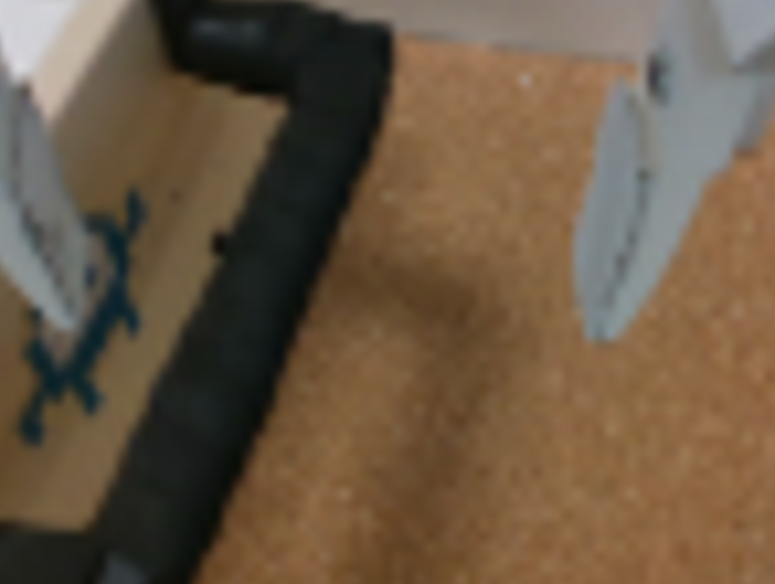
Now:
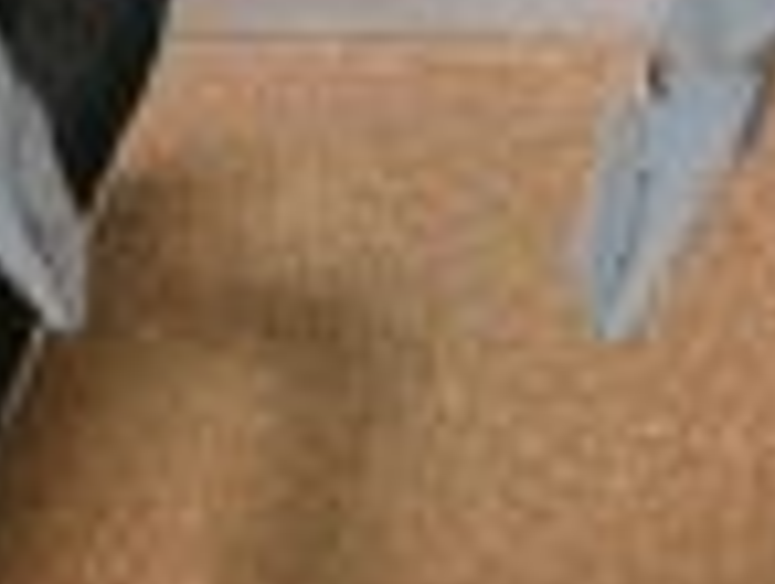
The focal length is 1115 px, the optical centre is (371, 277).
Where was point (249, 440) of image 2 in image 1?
[389, 391]
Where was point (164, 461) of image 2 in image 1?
[322, 398]
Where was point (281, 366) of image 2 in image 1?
[418, 334]
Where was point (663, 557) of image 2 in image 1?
[697, 532]
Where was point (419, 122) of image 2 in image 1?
[553, 134]
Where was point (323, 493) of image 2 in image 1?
[443, 442]
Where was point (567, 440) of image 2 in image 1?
[638, 429]
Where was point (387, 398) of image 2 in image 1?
[500, 373]
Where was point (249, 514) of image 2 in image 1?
[385, 450]
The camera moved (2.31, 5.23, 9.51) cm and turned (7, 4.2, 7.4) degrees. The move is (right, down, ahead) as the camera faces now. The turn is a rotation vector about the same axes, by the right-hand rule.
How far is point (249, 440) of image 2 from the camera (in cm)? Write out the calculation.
Match in image 1: (389, 391)
Lens distortion: small
Without the rotation = (389, 391) rotated by (-7, -4.2, -7.4) degrees = (331, 533)
Parallax in y = 533 − 440 = 93 px
Pixels from centre = 533 − 277 = 256 px
Depth = (focal length × move down − pixels from centre × move ahead) / parallax = (1115 × 5.23 − 256 × 9.51) / 93 = (5831.45 − 2434.56) / 93 = 3396.89 / 93 = 36.5 cm
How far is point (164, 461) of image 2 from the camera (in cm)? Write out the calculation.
Match in image 1: (322, 398)
Lens distortion: small
Without the rotation = (322, 398) rotated by (-7, -4.2, -7.4) degrees = (263, 550)
Parallax in x = 263 − 164 = 99 px
Pixels from centre = 263 − 371 = -108 px
Depth = (focal length × move right − pixels from centre × move ahead) / parallax = (1115 × 2.31 − (-108) × 9.51) / 99 = (2575.65 − (-1027.08)) / 99 = 3602.73 / 99 = 36.4 cm
